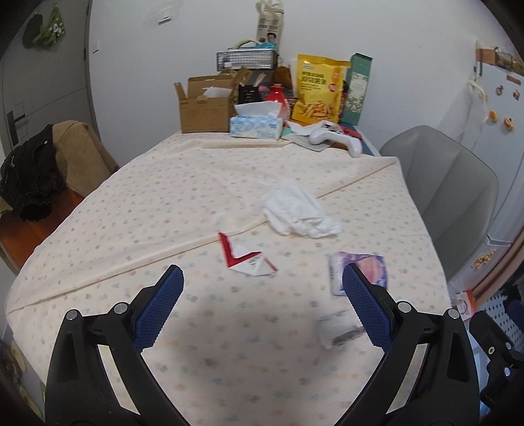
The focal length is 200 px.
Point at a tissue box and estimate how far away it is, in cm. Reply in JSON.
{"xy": [257, 123], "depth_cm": 50.5}
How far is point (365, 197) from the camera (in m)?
0.361
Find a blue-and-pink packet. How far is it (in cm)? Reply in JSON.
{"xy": [373, 268], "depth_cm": 20.5}
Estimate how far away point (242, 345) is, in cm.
16.1
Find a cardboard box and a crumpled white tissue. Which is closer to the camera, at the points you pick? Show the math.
Cardboard box: pixel (205, 105), depth ≈ 52.6 cm
Crumpled white tissue: pixel (300, 213), depth ≈ 25.9 cm
Depths: 25.9 < 52.6
Closer: crumpled white tissue
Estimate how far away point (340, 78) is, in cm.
61.3
